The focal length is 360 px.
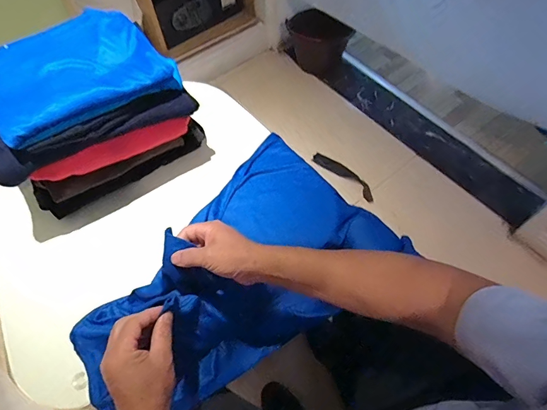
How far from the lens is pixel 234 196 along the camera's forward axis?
67.9 centimetres

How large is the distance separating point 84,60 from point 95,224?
29.3cm

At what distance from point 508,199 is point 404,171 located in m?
0.394

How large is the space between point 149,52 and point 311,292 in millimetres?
456

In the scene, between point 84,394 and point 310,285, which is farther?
point 84,394

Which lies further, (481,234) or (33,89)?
(481,234)

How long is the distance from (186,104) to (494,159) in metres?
1.242

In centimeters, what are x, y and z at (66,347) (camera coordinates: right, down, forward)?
(-31.6, 21.9, 55.9)

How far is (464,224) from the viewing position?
1.267 metres

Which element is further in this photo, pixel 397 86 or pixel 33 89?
pixel 397 86

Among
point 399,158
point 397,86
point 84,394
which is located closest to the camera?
point 84,394

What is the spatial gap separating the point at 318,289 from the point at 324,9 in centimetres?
144.9

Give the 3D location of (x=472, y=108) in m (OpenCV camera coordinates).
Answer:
(0.810, -0.390, 1.443)

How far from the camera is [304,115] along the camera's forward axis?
147.1cm

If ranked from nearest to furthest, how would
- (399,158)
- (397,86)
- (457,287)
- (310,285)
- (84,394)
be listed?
(457,287)
(310,285)
(84,394)
(399,158)
(397,86)

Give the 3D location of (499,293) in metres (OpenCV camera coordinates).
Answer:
(0.226, 0.089, 0.355)

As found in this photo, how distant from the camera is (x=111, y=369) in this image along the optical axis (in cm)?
41.7

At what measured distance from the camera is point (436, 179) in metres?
1.328

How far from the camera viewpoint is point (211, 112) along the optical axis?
800 millimetres

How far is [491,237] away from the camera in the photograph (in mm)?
1227

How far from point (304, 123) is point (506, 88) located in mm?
713

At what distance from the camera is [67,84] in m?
0.551

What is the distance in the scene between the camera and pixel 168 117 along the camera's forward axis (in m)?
0.624
